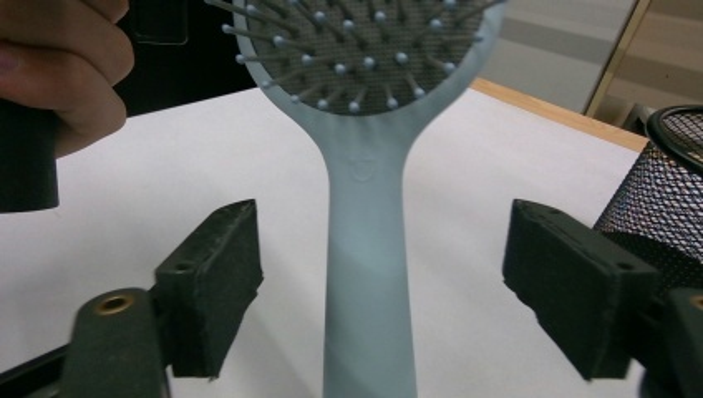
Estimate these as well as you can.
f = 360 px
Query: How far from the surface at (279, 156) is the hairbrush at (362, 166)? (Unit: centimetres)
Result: About 23.2cm apart.
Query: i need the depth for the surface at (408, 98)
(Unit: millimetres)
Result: I'd estimate 99mm.
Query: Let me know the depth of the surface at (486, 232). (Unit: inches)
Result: Maybe 10.0in.
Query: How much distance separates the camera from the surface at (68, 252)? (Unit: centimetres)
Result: Estimated at 22.5cm.
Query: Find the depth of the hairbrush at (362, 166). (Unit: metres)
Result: Depth: 0.101m.
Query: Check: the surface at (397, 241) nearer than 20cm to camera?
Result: Yes.
